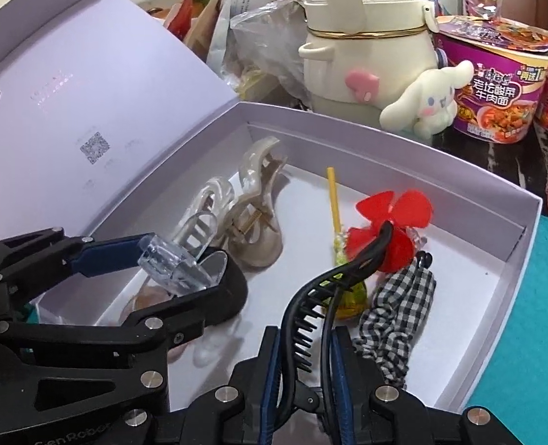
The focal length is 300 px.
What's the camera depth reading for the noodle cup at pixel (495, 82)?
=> 0.184 meters
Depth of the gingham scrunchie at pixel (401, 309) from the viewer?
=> 0.128 meters
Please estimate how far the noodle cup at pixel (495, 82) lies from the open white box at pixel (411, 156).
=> 0.140 meters
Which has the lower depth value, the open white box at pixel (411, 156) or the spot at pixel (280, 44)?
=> the open white box at pixel (411, 156)
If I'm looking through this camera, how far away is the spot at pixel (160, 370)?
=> 0.085 meters
